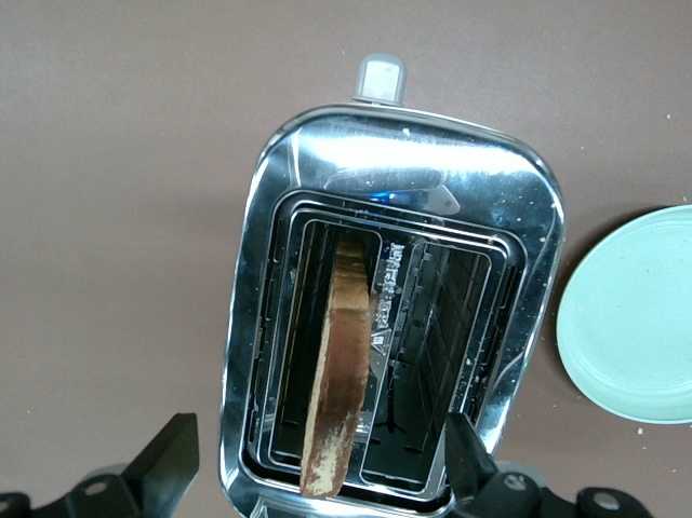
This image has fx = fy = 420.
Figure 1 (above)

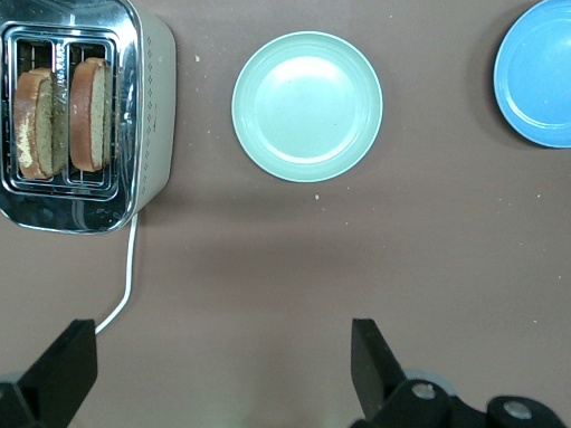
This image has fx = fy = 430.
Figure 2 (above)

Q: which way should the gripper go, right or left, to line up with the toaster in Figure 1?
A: right
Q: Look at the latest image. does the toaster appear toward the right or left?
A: left
